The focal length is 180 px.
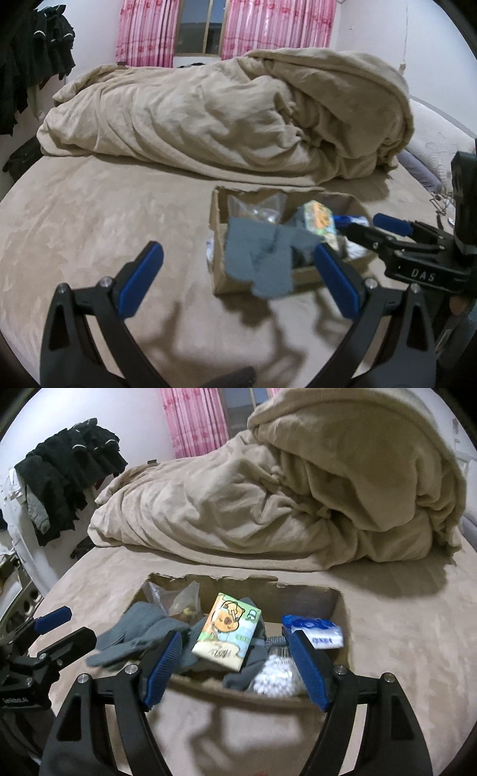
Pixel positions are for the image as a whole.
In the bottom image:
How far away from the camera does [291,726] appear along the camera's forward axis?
0.140 meters

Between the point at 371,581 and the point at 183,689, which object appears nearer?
the point at 183,689

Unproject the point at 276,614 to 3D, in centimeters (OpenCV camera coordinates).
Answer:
(5.2, 3.9, 23.0)

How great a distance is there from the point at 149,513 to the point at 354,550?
46.1cm

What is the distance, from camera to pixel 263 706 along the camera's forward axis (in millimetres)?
163

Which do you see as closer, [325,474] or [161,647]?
[161,647]

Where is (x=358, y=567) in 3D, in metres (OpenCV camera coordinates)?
(0.237, -0.031, 0.296)

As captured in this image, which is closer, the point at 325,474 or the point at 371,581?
the point at 325,474

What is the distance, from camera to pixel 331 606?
0.197m

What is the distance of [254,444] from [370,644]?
0.415m

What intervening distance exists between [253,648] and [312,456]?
25.8cm

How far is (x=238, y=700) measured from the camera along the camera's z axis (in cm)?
17.2

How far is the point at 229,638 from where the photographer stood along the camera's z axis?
16.0 centimetres

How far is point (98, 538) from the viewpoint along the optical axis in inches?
23.79

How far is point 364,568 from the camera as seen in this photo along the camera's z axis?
0.960 feet

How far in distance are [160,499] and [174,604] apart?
0.293m

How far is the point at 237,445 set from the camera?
1.371 feet
